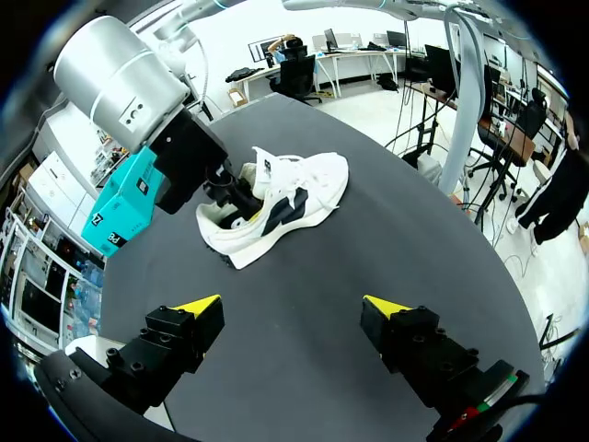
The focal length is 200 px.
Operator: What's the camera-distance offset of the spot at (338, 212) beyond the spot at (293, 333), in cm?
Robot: 9.9
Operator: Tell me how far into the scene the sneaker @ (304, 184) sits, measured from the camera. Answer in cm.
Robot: 30.5
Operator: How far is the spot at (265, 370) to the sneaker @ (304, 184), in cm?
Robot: 28.8
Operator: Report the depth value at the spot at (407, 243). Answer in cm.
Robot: 27.1
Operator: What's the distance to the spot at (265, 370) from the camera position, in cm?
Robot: 21.5
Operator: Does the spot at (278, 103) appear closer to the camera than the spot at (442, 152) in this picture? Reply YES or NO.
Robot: YES.
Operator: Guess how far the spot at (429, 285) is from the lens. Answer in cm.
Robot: 22.3
